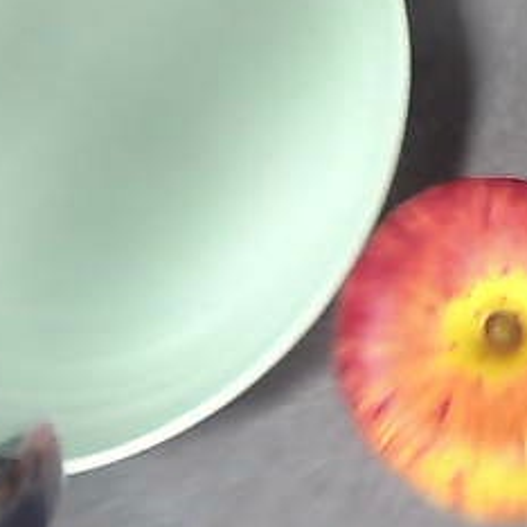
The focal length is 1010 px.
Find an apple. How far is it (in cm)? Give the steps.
Location: (501, 323)
Opposite edges: (501, 179), (501, 521)
Apparent span = 521 - 179 = 342 px
Real span ≈ 6.7 cm
Distance = focal length * real span / apparent span = 1010 * 6.7 / 342 = 19.8 cm
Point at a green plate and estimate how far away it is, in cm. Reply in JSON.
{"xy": [55, 138], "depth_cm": 29.8}
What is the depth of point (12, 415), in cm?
27.8
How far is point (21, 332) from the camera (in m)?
0.286
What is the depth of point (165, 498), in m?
0.268
